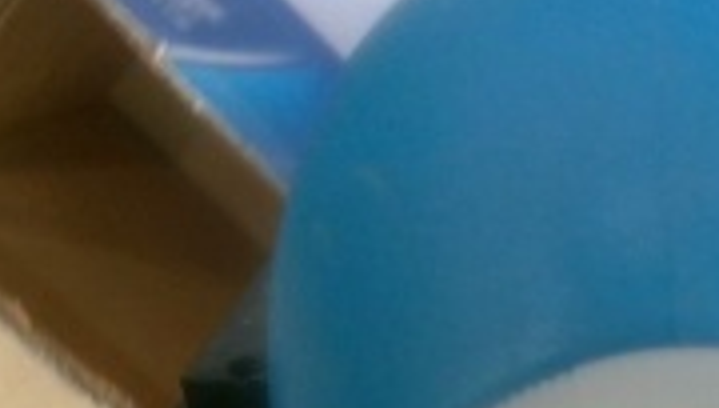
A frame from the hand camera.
Relative to the camera, the surface at (237, 406) sits at a depth of 4 in.
As the crow flies, the surface at (645, 66) to the surface at (237, 406) is 2 in.
The actual distance between the surface at (21, 82) and the surface at (257, 202) is close to 5 in.
